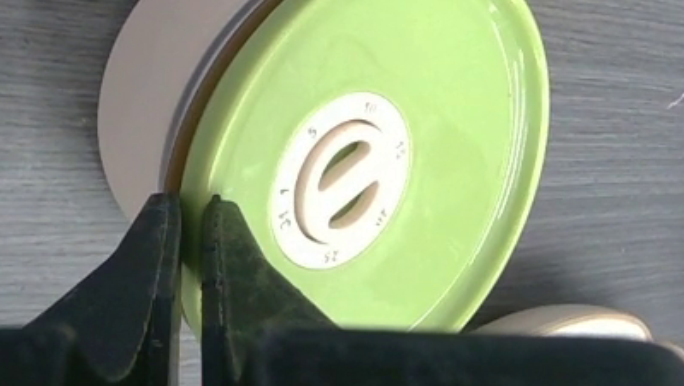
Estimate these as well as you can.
Input: If I'm looking through this camera, how far away is the point at 149,94?
Output: 16.5 centimeters.
Input: Distance of the point at 539,287 from the lens?
Output: 36.7 centimeters.
Input: How far back is the point at 667,175 relative to the point at 2,204, as seen by the camera?
Output: 18.5 centimeters.
Input: The green lid seen at 400,76 — depth?
Output: 17.7 centimeters.
Input: I need the actual distance from the green lid seen at 400,76 to the point at 149,94, not the on-screen one.
Output: 5.9 centimeters.
